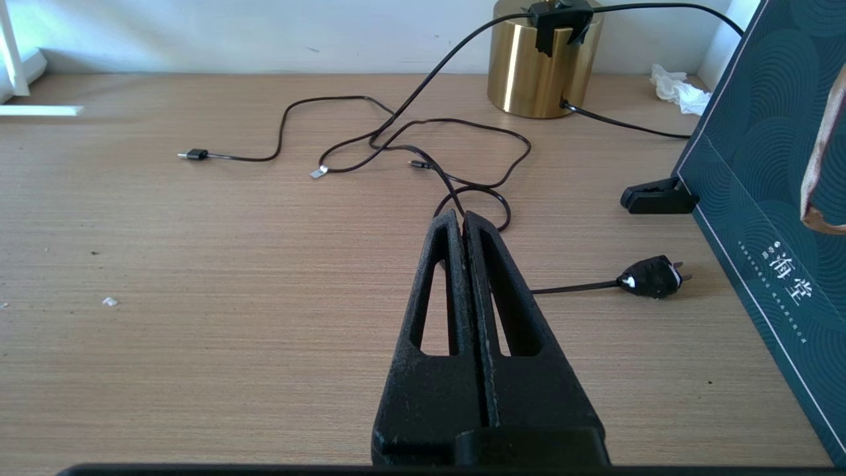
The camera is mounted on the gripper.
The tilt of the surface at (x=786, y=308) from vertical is 0°.
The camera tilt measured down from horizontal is 48°.
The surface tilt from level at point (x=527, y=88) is 89°.
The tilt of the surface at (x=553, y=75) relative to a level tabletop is 89°.
